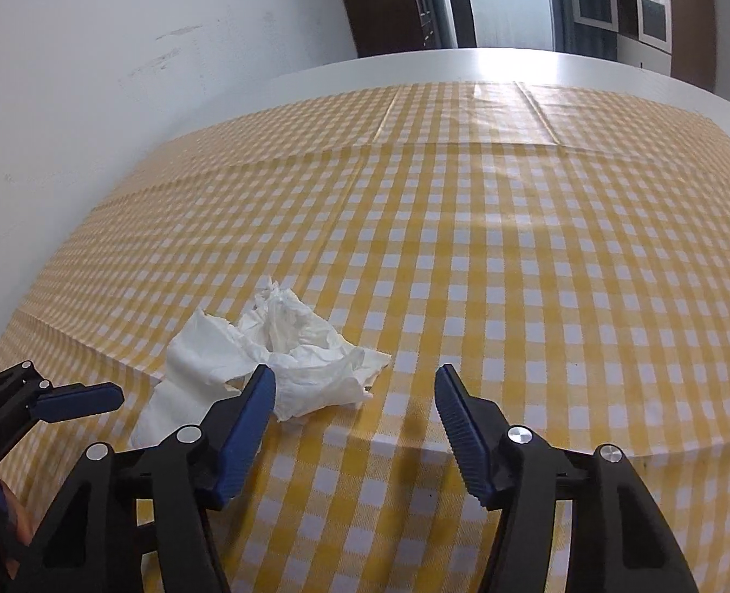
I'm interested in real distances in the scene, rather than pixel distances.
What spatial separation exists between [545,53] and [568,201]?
0.669 metres

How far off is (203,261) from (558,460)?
0.276 meters

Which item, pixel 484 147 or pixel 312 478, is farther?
pixel 484 147

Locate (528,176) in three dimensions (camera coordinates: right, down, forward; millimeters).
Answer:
(135, -98, 239)

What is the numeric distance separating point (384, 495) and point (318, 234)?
7.21 inches

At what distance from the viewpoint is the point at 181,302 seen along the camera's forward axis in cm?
23.1

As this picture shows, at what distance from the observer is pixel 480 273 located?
0.187 metres

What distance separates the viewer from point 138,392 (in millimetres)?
181

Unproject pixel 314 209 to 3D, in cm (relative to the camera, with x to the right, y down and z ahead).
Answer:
(-4.2, -7.2, 26.8)

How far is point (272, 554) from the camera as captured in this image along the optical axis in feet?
0.358

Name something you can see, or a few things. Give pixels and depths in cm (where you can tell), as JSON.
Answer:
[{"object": "round white table", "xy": [547, 67], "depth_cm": 46.1}, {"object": "white wall", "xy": [86, 83]}, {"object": "folded tissue", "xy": [184, 381], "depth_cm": 13.9}, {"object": "cloth", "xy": [520, 251], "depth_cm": 19.1}, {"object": "crumpled tissue", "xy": [314, 359], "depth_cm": 14.1}]

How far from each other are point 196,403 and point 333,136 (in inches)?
13.27

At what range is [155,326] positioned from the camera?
0.220 meters

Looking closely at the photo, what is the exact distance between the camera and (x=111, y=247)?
1.110 ft

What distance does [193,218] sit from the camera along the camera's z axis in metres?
0.317

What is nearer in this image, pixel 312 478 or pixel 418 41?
pixel 312 478

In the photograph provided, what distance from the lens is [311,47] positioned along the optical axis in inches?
49.11

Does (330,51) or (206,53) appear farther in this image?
(330,51)
